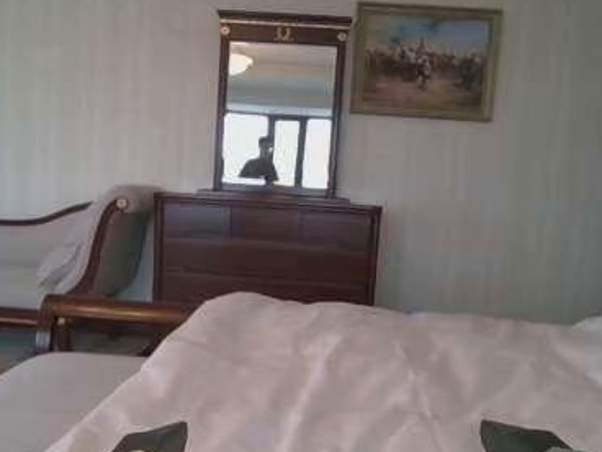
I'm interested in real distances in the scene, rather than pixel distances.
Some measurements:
[request] Straight-line distance, pixel (180,411) to pixel (26,177)? No need to be exact. Don't use digits.
[reply] Three hundred thirty-three centimetres
[request] Tell me the distance from the camera to pixel (180,411). No need to be exact. Don't use digits.
[reply] Eighty-five centimetres
[request] Say the depth of pixel (8,177). No need to be exact. Don't use digits.
[reply] Three hundred eighty-one centimetres
[request] Could you estimate how far pixel (293,289) is from the camera? No need to be exact. Don't use digits.
[reply] Three hundred thirty-one centimetres
[request] What's the length of the vector from pixel (120,12) to pixel (211,284)? No need to be exact. Don't use digits.
[reply] One hundred sixty-five centimetres
